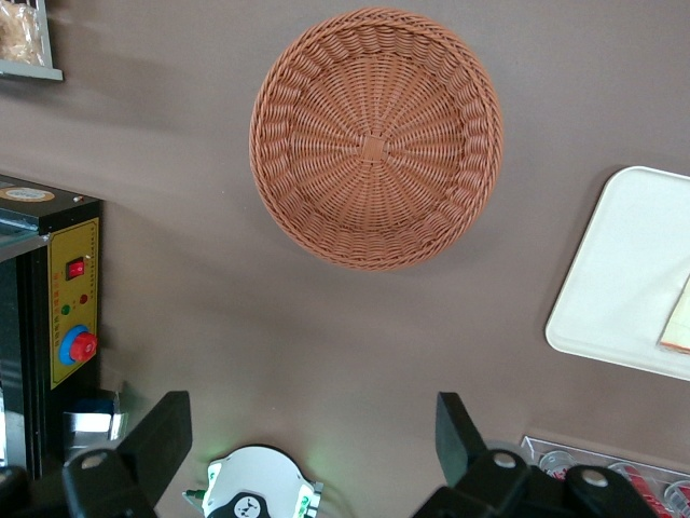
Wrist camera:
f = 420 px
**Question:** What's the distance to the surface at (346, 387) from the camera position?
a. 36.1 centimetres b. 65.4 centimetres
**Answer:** b

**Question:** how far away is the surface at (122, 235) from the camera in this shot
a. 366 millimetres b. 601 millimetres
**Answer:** b

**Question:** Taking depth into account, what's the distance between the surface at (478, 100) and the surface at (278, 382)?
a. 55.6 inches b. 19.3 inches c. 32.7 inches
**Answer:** b

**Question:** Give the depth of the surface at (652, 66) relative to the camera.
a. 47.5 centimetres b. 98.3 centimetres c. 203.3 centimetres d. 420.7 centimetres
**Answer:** a

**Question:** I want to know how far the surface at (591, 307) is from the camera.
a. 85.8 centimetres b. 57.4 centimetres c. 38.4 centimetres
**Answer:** b

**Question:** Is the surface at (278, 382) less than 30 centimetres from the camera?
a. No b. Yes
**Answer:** a

